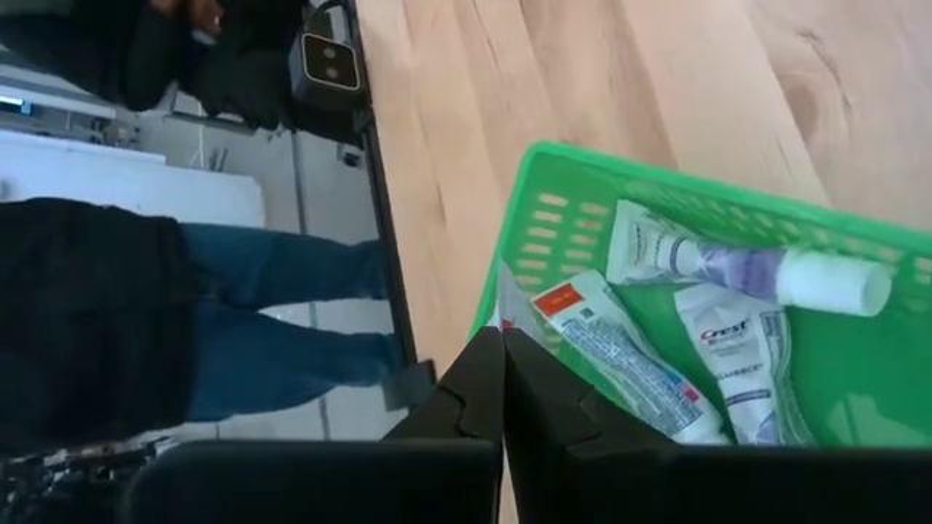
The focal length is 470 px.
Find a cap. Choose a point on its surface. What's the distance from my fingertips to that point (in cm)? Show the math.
Where the fingertips would meet: pixel (507, 345), depth ≈ 10.9 cm
Cap: pixel (826, 283), depth ≈ 12.6 cm
Ahead = object depth − fingertip depth = 12.6 − 10.9 = 1.7 cm
Right of the fingertips ≈ 8.8 cm
Down from the fingertips ≈ -1.4 cm
Total distance = √(ahead² + right² + down²) = √(1.7² + 8.8² + (-1.4)²) = 9.1 cm
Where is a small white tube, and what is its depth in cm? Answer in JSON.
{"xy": [580, 307], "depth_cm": 19.8}
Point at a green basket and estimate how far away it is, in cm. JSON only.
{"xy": [862, 357], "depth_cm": 14.7}
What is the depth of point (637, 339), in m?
0.19
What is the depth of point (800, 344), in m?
0.16
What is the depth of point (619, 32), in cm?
21.4
